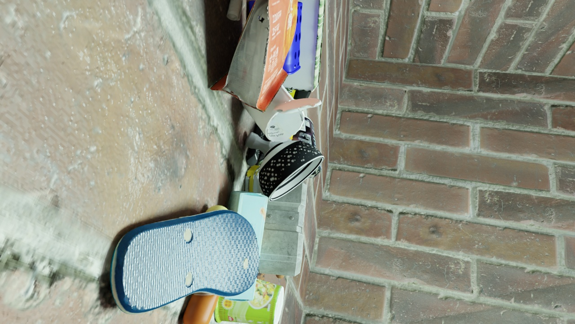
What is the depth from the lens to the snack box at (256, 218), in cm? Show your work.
Edge pixels: (249, 192), (236, 300)
Actual span across the line of sight ≈ 18.2 cm
Span in the image = sqrt((249 - 236)^2 + (300 - 192)^2) = 109 px
Focal length ≈ 410 px
Distance from the camera = focal length * actual span / span in the image = 410 * 18.2 / 109 = 68.5 cm
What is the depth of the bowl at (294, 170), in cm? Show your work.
Edge pixels: (261, 193), (316, 148)
Actual span across the line of sight ≈ 12.2 cm
Span in the image = sqrt((316 - 261)^2 + (193 - 148)^2) = 71 px
Distance from the camera = focal length * actual span / span in the image = 410 * 12.2 / 71 = 70.5 cm
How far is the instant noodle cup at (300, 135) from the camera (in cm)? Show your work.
Edge pixels: (257, 161), (313, 124)
Actual span across the line of sight ≈ 14.5 cm
Span in the image = sqrt((313 - 257)^2 + (161 - 124)^2) = 67 px
Distance from the camera = focal length * actual span / span in the image = 410 * 14.5 / 67 = 88.7 cm
